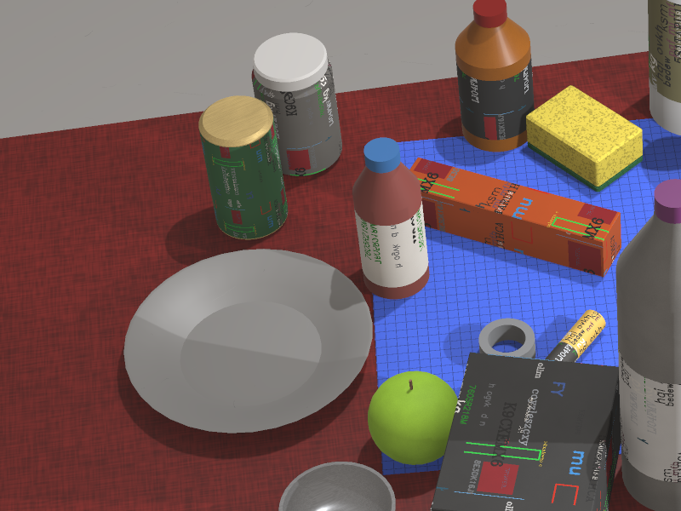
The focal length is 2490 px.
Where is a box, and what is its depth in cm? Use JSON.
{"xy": [518, 217], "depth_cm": 216.4}
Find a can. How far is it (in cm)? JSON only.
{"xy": [243, 167], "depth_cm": 217.5}
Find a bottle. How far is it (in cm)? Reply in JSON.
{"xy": [494, 78], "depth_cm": 222.8}
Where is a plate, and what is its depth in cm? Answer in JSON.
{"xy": [248, 341], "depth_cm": 215.0}
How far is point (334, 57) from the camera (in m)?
3.81
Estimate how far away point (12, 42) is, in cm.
391.4
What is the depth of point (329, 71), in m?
2.24
